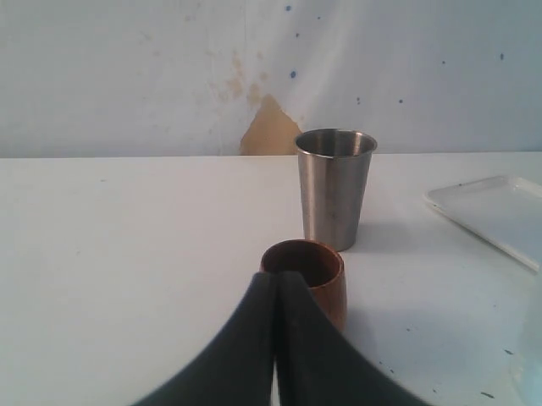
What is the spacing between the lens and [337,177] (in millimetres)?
430

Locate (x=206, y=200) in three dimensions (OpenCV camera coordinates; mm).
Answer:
(-91, 23, 596)

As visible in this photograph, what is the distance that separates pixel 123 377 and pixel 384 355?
0.210m

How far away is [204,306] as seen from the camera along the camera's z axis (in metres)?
0.399

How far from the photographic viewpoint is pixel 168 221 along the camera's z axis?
21.40 inches

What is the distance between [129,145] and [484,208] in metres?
0.582

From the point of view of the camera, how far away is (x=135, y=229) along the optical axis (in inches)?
20.68

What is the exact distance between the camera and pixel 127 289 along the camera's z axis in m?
0.423

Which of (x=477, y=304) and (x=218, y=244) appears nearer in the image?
(x=477, y=304)

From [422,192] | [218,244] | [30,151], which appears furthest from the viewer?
[30,151]

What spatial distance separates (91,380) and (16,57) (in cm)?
56.1

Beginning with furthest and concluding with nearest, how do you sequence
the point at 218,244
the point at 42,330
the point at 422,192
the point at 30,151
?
the point at 30,151 → the point at 422,192 → the point at 218,244 → the point at 42,330

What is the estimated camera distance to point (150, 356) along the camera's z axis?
34.8 centimetres

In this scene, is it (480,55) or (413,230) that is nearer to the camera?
(413,230)

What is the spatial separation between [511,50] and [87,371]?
2.393 ft

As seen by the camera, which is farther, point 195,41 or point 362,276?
point 195,41

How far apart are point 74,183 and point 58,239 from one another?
0.163 m

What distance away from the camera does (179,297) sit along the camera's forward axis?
1.350 feet

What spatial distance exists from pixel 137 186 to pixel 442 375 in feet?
1.568

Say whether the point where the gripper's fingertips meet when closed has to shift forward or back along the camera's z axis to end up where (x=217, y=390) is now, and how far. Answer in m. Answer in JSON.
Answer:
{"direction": "back", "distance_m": 0.057}

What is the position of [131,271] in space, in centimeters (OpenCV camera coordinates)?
(-14.9, 9.4, 45.1)

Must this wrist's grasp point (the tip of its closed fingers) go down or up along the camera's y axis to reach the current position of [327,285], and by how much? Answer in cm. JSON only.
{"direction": "down", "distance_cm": 4.2}

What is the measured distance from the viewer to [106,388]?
0.321 m

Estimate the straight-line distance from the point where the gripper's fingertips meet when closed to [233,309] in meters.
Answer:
0.291

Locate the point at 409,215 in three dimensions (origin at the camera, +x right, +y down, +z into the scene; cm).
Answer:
(18.5, 4.1, 55.3)

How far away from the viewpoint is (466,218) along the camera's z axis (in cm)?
54.7

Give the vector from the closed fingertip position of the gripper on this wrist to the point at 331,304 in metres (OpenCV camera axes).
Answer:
(0.044, 0.057, 0.191)
